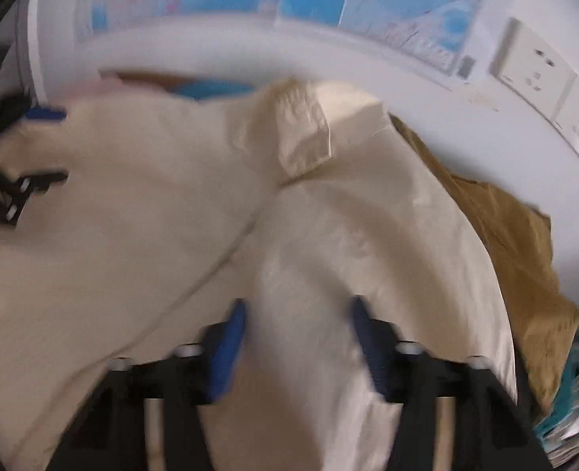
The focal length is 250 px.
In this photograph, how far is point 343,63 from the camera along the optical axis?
8.43 inches

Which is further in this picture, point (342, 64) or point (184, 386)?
point (342, 64)

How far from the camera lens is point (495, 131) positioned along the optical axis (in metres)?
0.165

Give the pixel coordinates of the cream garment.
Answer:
(159,223)

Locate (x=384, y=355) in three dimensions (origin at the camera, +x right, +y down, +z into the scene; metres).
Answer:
(0.033, 0.042, 0.073)

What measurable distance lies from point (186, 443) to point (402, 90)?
0.959ft

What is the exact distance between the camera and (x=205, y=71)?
306 millimetres

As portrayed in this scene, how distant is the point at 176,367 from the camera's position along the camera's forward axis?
0.066 m

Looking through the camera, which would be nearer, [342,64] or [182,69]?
[342,64]

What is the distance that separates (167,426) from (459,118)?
0.298 m

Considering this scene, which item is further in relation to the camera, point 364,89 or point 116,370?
point 364,89

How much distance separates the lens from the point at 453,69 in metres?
0.157

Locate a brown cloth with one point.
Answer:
(506,239)

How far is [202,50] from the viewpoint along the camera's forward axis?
285 millimetres

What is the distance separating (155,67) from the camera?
342mm

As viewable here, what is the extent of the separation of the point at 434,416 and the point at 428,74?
26.7 cm

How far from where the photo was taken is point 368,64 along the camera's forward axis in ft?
0.662

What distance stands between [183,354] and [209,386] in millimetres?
15

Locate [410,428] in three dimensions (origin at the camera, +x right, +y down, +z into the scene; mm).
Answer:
(29, 47, 41)
